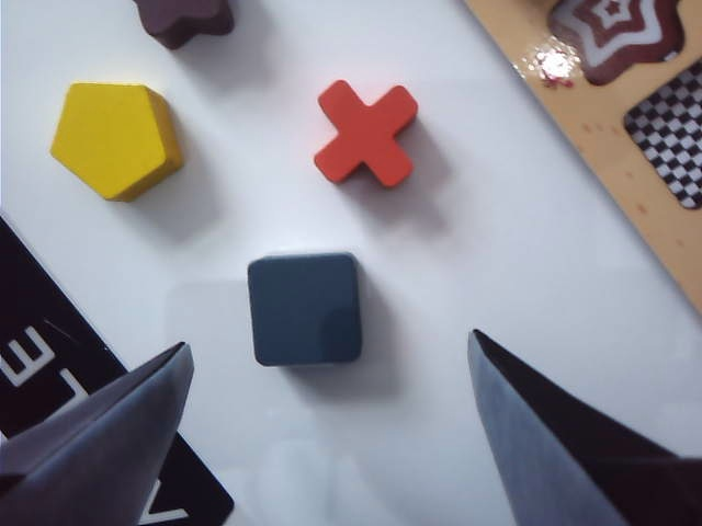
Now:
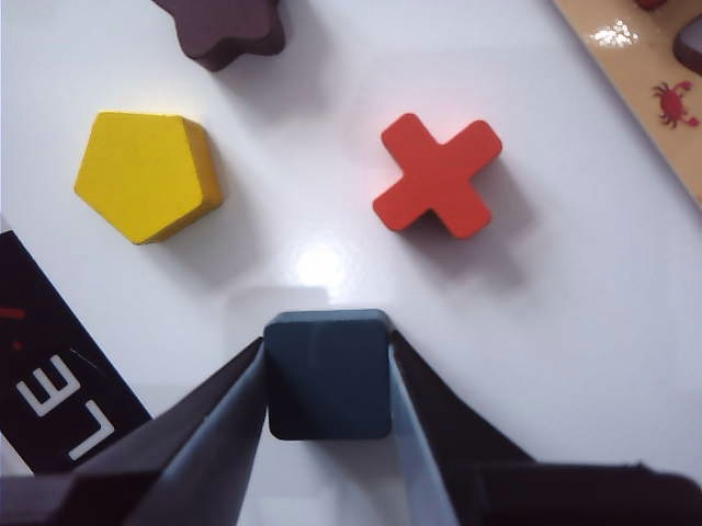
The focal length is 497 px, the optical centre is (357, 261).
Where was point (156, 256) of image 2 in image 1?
[125, 215]
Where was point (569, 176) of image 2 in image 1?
[477, 135]
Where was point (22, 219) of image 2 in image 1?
[0, 185]
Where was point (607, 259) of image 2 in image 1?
[511, 203]
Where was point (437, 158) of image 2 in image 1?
[365, 118]
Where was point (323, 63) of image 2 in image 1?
[268, 41]
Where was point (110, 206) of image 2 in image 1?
[82, 167]
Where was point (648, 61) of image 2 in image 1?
[533, 36]
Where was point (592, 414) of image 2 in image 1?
[506, 336]
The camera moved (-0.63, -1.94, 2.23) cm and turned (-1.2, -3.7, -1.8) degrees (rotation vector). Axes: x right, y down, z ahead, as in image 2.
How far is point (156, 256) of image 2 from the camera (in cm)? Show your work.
Same point in image 1: (125, 215)
Lens distortion: small
Without the rotation = (125, 215) rotated by (1.2, 3.7, 1.8) degrees = (164, 199)
Disparity in y = 199 − 256 = -57 px
Pixels from centre = 199 − 261 = -62 px
Depth = (focal length × move down − pixels from centre × move ahead) ÷ disparity = (497 × (-1.94) − (-62) × 2.23) ÷ (-57) = (-964.18 − (-138.26)) ÷ (-57) = -825.92 ÷ (-57) = 14.5 cm
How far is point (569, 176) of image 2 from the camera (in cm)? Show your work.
Same point in image 1: (477, 135)
Lens distortion: small
Without the rotation = (477, 135) rotated by (1.2, 3.7, 1.8) degrees = (517, 126)
Disparity in x = 517 − 569 = -52 px
Pixels from centre = 517 − 357 = 160 px
Depth = (focal length × move right − pixels from centre × move ahead) ÷ disparity = (497 × (-0.63) − 160 × 2.23) ÷ (-52) = (-313.11 − 356.8) ÷ (-52) = -669.91 ÷ (-52) = 12.9 cm
